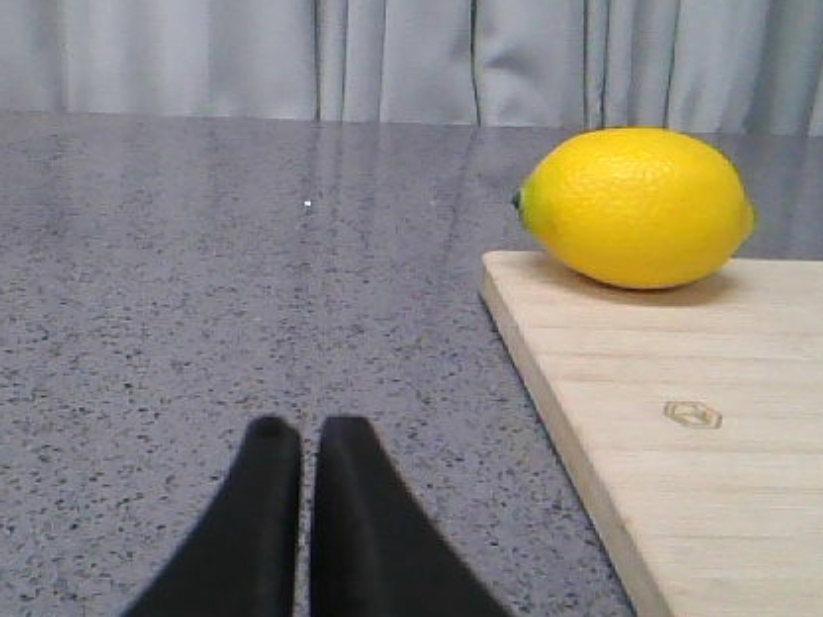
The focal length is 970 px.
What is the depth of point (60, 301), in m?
0.408
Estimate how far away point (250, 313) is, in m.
0.406
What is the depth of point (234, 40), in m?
0.713
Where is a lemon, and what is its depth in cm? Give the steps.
Location: (641, 208)
Edge pixels: (519, 207), (752, 207)
Span in the image = 752 − 519 = 233 px
Real span ≈ 8.9 cm
Distance from the camera = focal length × real span / span in the image = 970 × 8.9 / 233 = 37.1 cm
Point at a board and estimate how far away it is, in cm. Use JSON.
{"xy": [742, 418], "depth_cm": 30.5}
